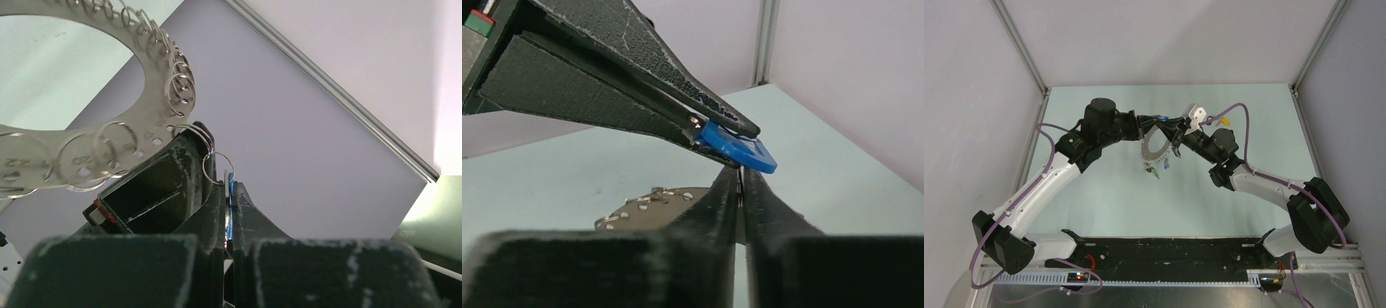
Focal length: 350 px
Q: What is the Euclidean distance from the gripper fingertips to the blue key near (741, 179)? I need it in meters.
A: about 0.026 metres
